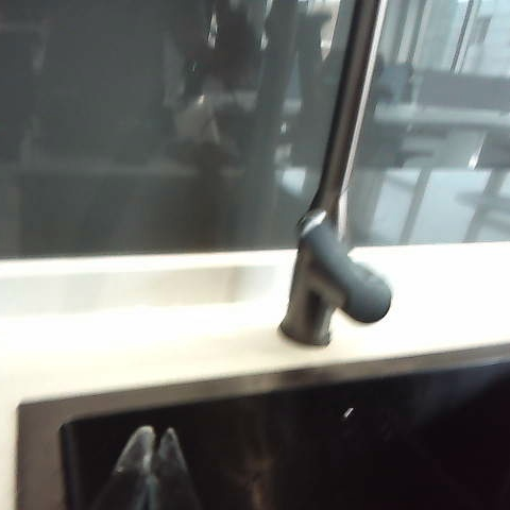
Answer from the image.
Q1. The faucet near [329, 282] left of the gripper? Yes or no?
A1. No

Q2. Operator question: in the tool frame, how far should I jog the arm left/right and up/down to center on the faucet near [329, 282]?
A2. Right: 10.1cm / down: 11.2cm

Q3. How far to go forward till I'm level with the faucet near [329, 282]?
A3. About 24.3cm

